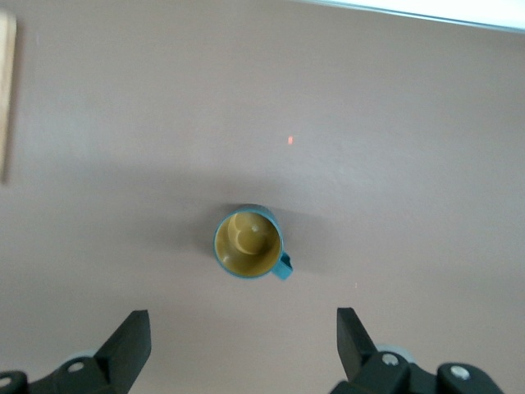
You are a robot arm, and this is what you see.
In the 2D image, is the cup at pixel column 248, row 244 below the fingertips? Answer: No.
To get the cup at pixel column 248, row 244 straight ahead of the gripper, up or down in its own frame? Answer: Down.
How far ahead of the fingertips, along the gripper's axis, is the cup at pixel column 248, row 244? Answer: 11.3 in.
